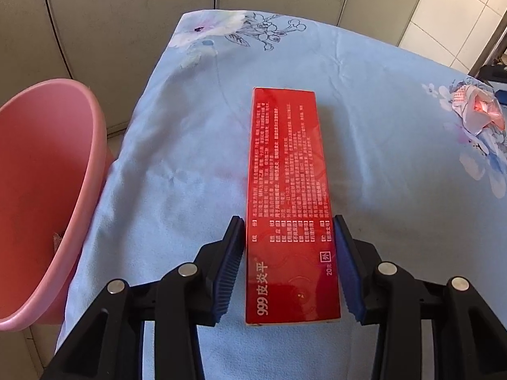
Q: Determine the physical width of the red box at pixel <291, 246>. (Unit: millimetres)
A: roughly 38 mm
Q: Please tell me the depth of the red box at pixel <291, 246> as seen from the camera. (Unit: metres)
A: roughly 0.103 m
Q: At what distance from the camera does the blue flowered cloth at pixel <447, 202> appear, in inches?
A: roughly 6.4 in
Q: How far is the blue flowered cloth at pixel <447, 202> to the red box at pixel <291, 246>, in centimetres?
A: roughly 13.4 cm
